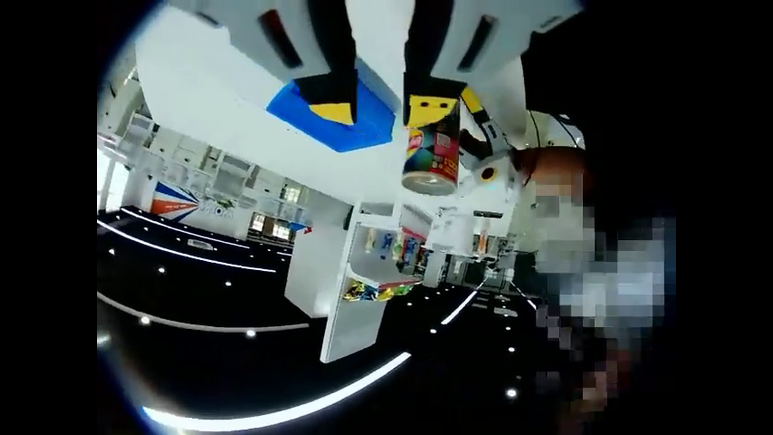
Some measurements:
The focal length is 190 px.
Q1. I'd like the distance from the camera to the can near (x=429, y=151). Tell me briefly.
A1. Roughly 0.6 feet from the viewpoint.

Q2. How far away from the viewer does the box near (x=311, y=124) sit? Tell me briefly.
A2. 1.3 feet.

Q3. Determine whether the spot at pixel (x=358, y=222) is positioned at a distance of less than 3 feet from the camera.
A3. no

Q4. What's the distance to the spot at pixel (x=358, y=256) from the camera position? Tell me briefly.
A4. Around 4.5 feet.

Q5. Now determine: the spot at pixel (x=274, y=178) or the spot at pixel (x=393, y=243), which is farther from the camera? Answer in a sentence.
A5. It would be the spot at pixel (x=274, y=178).

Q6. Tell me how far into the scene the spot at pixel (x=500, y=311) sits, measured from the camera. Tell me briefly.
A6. About 16.0 feet from the camera.

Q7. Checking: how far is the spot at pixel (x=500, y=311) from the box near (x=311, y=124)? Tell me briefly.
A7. Roughly 23.4 feet.

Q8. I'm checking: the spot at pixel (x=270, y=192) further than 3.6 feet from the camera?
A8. yes

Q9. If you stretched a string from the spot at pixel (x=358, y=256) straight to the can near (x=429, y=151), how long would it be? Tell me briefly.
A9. Somewhere around 4.1 feet.

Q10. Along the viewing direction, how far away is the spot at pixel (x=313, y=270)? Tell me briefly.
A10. 9.9 feet from the camera.

